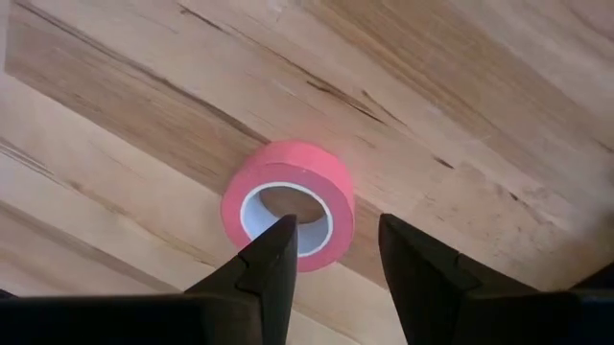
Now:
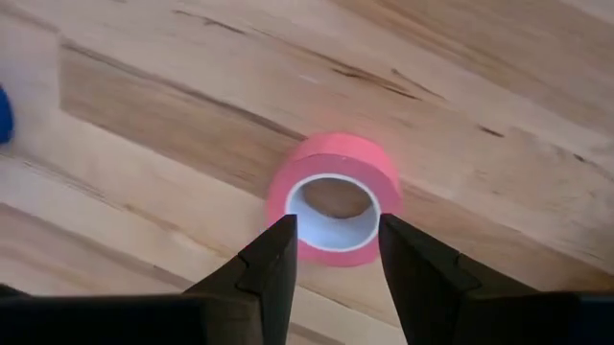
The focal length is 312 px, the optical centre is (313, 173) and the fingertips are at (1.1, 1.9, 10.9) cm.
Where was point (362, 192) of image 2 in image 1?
[317, 203]
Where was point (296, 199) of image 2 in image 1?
[254, 201]
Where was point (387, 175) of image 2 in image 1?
[343, 192]
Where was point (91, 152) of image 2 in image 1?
[37, 122]
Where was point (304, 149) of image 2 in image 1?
[267, 153]
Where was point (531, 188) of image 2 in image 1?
[471, 218]
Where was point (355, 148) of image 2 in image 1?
[317, 161]
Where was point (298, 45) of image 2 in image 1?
[275, 52]
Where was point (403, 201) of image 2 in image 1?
[354, 217]
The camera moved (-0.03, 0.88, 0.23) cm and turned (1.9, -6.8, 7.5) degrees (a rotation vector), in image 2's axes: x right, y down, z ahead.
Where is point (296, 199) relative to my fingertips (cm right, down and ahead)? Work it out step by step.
Match in image 1: (254, 201)
Lens distortion: small
Corrected for the turn = (254, 201) rotated by (-1.9, 6.8, -7.5) degrees = (296, 216)
Disparity in y = 216 − 199 = 17 px
Pixels from centre = 216 − 173 = 43 px
Depth = (focal length × move down − pixels from centre × move ahead) ÷ disparity = (312 × 0.88 − 43 × 0.23) ÷ 17 = (274.56 − 9.89) ÷ 17 = 264.67 ÷ 17 = 15.6 cm
Right of the camera = (x − centre x) × depth ÷ focal length = (296 − 313) × 15.6 ÷ 312 = -0.8 cm
Down from the camera = (y − centre y) × depth ÷ focal length = (199 − 173) × 15.6 ÷ 312 = 1.3 cm
Offset = (right, down, depth) − fingertips = (-0.8, 1.3, 15.6) − (1.1, 1.9, 10.9) = (-1.9, -0.6, 4.7) cm
Between the fingers? no
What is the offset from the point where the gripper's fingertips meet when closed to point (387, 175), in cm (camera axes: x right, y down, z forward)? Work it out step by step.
Match in image 1: (343, 192)
Lens distortion: small
Corrected for the turn = (343, 192) rotated by (-1.9, 6.8, -7.5) degrees = (384, 196)
Disparity in y = 196 − 175 = 21 px
Pixels from centre = 196 − 173 = 23 px
Depth = (focal length × move down − pixels from centre × move ahead) ÷ disparity = (312 × 0.88 − 23 × 0.23) ÷ 21 = (274.56 − 5.29) ÷ 21 = 269.27 ÷ 21 = 12.8 cm
Right of the camera = (x − centre x) × depth ÷ focal length = (387 − 313) × 12.8 ÷ 312 = 3.0 cm
Down from the camera = (y − centre y) × depth ÷ focal length = (175 − 173) × 12.8 ÷ 312 = 0.1 cm
Offset = (right, down, depth) − fingertips = (3.0, 0.1, 12.8) − (1.1, 1.9, 10.9) = (1.9, -1.8, 1.9) cm
Between the fingers? no
